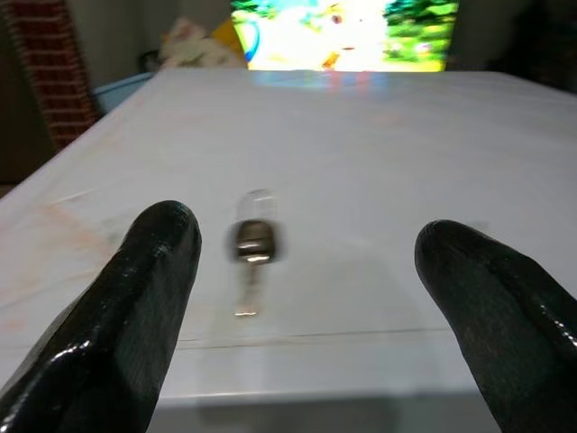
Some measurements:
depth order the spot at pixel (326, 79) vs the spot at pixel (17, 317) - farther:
The spot at pixel (326, 79).
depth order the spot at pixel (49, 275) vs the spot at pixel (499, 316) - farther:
The spot at pixel (49, 275).
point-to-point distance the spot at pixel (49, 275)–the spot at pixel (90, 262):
27 mm.
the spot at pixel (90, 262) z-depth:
270 mm.
